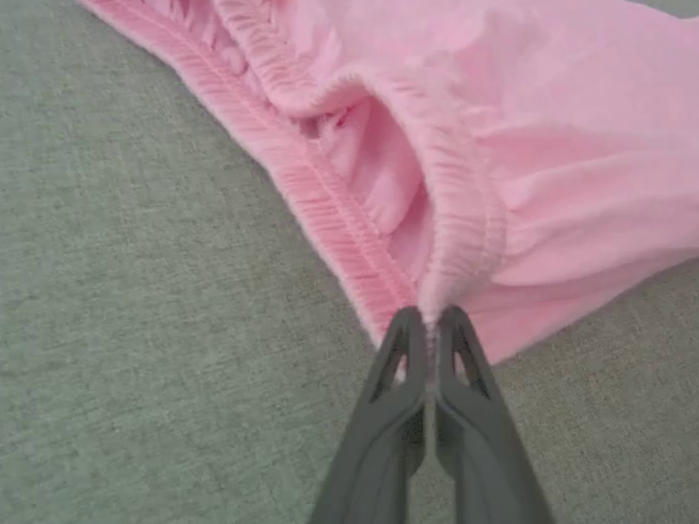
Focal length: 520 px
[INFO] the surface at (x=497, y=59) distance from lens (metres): 0.210
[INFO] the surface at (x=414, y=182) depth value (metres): 0.151
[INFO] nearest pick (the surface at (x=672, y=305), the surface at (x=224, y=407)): surface at (x=224, y=407)
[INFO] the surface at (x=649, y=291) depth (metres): 0.181
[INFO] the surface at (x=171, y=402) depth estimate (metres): 0.134
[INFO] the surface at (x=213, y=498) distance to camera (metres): 0.126
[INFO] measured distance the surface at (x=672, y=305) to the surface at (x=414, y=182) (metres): 0.115
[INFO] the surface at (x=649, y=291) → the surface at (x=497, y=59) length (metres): 0.114
